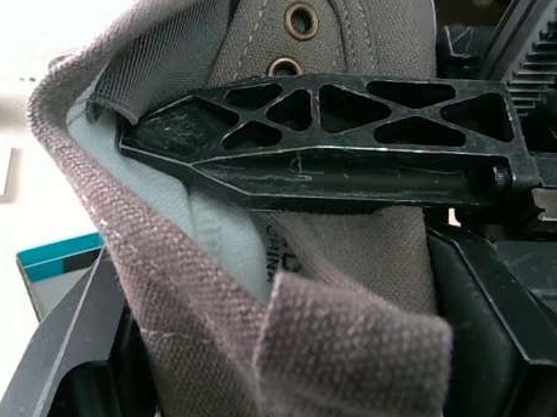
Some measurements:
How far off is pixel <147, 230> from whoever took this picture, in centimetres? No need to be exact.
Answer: Estimated at 6 centimetres.
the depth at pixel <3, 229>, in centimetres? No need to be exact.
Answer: Around 30 centimetres.
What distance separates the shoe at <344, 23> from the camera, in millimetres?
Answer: The depth is 96 millimetres.
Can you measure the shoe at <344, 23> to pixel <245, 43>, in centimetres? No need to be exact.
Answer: The distance is about 2 centimetres.
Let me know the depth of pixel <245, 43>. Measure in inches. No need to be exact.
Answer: I'd estimate 4 inches.
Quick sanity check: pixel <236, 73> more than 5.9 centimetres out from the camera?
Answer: Yes.
